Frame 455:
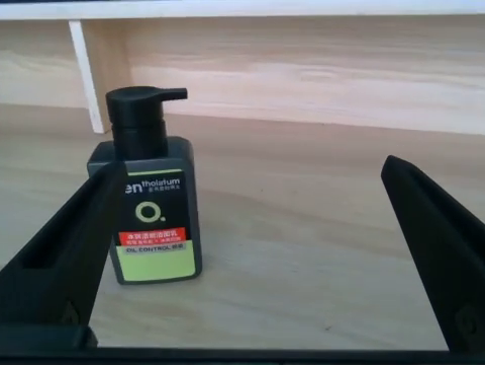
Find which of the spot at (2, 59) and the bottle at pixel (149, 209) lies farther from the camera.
spot at (2, 59)

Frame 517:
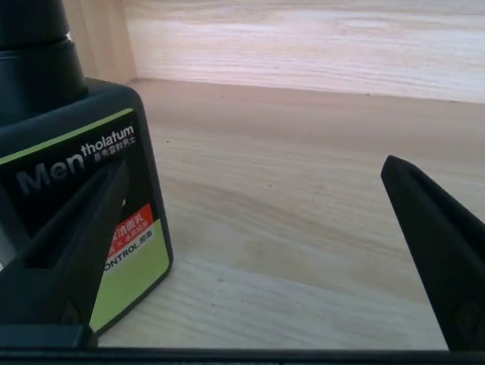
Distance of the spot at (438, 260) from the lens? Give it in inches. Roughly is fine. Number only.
4

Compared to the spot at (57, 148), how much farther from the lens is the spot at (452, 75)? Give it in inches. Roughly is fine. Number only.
9

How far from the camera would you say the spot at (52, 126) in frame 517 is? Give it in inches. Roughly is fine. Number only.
4

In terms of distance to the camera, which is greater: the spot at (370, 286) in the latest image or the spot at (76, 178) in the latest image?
spot at (370, 286) in the latest image

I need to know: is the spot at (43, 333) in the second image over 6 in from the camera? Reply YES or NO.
NO

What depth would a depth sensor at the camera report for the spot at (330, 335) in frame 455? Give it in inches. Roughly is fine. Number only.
8

